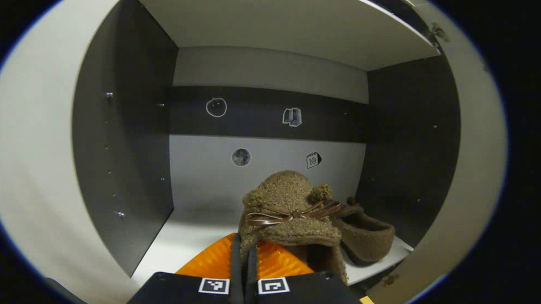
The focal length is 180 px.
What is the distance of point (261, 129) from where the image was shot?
0.376m

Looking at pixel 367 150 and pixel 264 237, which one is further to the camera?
pixel 367 150

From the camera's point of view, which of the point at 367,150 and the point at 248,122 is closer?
the point at 248,122

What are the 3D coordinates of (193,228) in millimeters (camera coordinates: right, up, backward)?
(-151, -179, -302)

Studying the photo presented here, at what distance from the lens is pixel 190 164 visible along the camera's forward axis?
0.358 meters

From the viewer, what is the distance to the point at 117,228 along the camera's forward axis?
0.427 ft

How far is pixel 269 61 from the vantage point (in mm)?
352

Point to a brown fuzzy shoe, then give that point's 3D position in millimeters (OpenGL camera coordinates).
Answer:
(289, 208), at (17, -53, -139)

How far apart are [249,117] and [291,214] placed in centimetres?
28.2

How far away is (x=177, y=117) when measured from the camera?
33.4cm

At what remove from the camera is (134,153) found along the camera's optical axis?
19.2 cm

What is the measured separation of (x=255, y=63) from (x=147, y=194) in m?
0.371

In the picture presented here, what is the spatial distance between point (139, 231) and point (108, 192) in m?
0.107

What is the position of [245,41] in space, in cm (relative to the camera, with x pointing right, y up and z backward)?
(-4.4, 27.0, -30.5)

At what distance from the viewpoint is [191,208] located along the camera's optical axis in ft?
1.233

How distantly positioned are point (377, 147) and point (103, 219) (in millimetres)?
540

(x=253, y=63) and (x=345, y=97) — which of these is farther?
(x=345, y=97)

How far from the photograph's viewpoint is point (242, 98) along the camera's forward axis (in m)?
0.356
